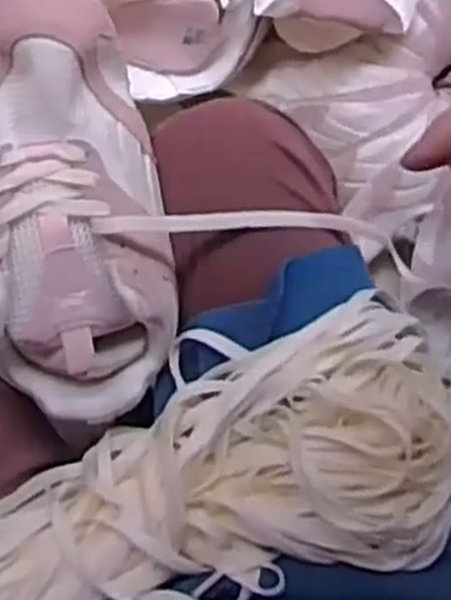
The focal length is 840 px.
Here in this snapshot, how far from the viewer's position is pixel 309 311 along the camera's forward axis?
1.588 feet

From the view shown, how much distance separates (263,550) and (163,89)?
1.714ft

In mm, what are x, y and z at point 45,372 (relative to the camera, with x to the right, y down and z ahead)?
(-105, 41, 485)

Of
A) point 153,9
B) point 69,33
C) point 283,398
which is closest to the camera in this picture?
point 69,33

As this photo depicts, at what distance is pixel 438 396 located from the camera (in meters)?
0.487

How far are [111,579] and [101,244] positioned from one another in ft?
0.585

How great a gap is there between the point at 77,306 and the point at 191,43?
0.472 m

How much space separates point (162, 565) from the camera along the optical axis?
18.41 inches

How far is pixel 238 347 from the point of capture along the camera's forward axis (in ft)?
1.581

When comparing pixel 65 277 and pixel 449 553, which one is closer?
pixel 65 277

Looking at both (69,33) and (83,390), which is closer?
(69,33)

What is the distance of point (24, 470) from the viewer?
1.635 ft

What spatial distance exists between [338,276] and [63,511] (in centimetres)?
20.3

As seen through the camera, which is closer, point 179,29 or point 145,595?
point 145,595

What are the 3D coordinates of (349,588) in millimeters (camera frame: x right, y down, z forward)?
(64, 150, 476)

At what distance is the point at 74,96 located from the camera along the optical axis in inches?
17.25

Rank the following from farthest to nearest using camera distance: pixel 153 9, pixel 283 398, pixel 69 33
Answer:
pixel 153 9
pixel 283 398
pixel 69 33

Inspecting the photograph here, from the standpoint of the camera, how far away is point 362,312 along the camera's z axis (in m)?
0.497

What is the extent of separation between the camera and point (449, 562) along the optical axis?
0.497 meters

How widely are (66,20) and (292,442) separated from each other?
0.255 m

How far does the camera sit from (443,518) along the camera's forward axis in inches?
19.38

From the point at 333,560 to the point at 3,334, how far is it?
0.696 ft

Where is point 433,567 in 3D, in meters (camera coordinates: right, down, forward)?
(0.110, 0.142, 0.489)
